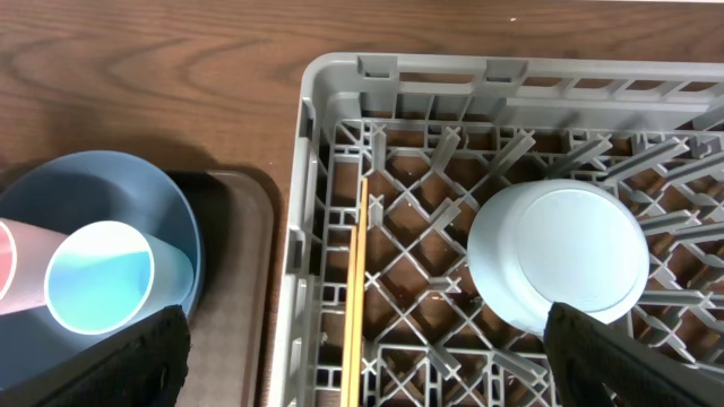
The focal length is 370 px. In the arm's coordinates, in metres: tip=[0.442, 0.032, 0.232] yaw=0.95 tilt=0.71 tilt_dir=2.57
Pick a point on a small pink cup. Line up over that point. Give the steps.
Small pink cup: pixel (31, 242)
Where the gripper would land: (371, 315)
Gap right in the image ≈ -0.246 m
Gap up in the image ≈ 0.049 m
Image right, in the arm's axes = (cos(yaw), sin(yaw)) = (cos(0.95), sin(0.95)) = (0.582, 0.813)
Image up, in the arm's axes = (-sin(yaw), cos(yaw)) = (-0.813, 0.582)
Move = gap right · image right + gap up · image up = -0.246 · (0.582, 0.813) + 0.049 · (-0.813, 0.582) = (-0.183, -0.171) m
New position = tip + move = (0.442, 0.032) + (-0.183, -0.171) = (0.259, -0.139) m
Length of the move = √((-0.183)² + (-0.171)²) = 0.250 m
Lined up before moving (within 0.02 m)? 0.250 ≥ 0.02, so no
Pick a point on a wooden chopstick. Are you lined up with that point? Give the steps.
Wooden chopstick: pixel (353, 239)
Where the gripper would land: (371, 315)
Gap right in the image ≈ -0.015 m
Gap up in the image ≈ 0.063 m
Image right, in the arm's axes = (cos(yaw), sin(yaw)) = (cos(0.95), sin(0.95)) = (0.582, 0.813)
Image up, in the arm's axes = (-sin(yaw), cos(yaw)) = (-0.813, 0.582)
Move = gap right · image right + gap up · image up = -0.015 · (0.582, 0.813) + 0.063 · (-0.813, 0.582) = (-0.060, 0.024) m
New position = tip + move = (0.442, 0.032) + (-0.060, 0.024) = (0.382, 0.056) m
Length of the move = √((-0.060)² + 0.024²) = 0.065 m
Lined up (within 0.02 m)? 0.065 ≥ 0.02, so no
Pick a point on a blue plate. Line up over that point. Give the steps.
Blue plate: pixel (92, 187)
Where the gripper would land: (371, 315)
Gap right in the image ≈ -0.264 m
Gap up in the image ≈ 0.113 m
Image right, in the arm's axes = (cos(yaw), sin(yaw)) = (cos(0.95), sin(0.95)) = (0.582, 0.813)
Image up, in the arm's axes = (-sin(yaw), cos(yaw)) = (-0.813, 0.582)
Move = gap right · image right + gap up · image up = -0.264 · (0.582, 0.813) + 0.113 · (-0.813, 0.582) = (-0.246, -0.149) m
New position = tip + move = (0.442, 0.032) + (-0.246, -0.149) = (0.196, -0.117) m
Length of the move = √((-0.246)² + (-0.149)²) = 0.288 m
Lined up before moving (within 0.02 m)? 0.288 ≥ 0.02, so no
